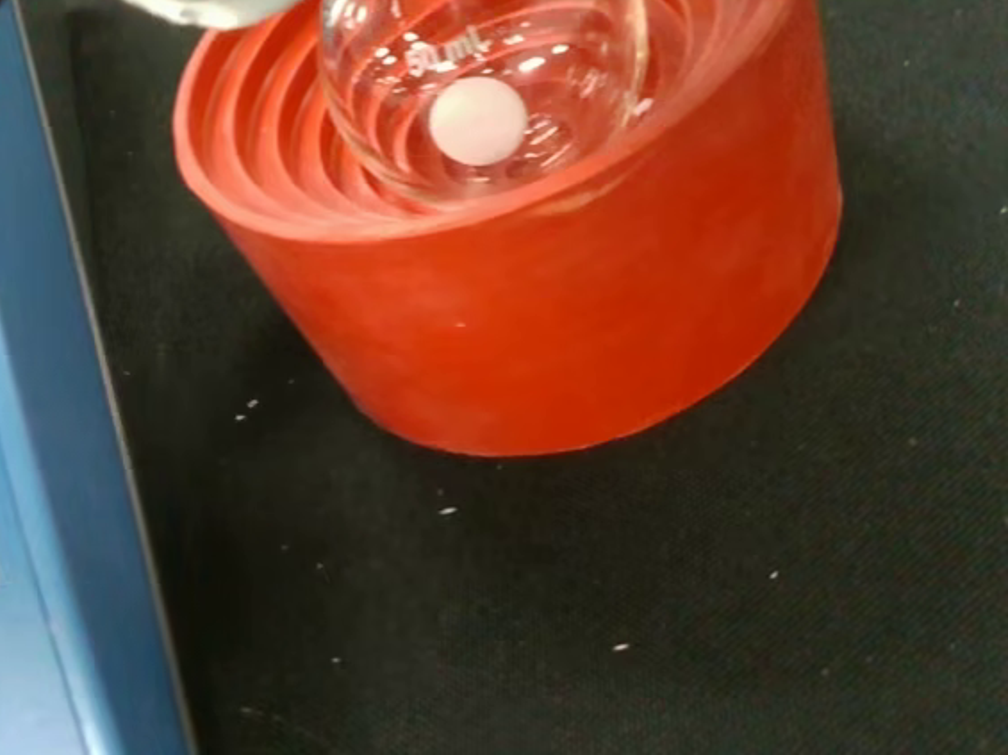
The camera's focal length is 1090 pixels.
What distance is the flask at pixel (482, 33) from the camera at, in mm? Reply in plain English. Relative to the camera, the flask at pixel (482, 33) sits at a depth of 147mm.
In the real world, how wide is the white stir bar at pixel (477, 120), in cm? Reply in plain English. The estimated width of the white stir bar at pixel (477, 120) is 1.3cm.
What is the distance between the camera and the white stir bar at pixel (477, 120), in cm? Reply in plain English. The white stir bar at pixel (477, 120) has a depth from the camera of 14.6cm.
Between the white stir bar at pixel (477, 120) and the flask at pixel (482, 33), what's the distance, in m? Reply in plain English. The flask at pixel (482, 33) lies at a distance from the white stir bar at pixel (477, 120) of about 0.012m.
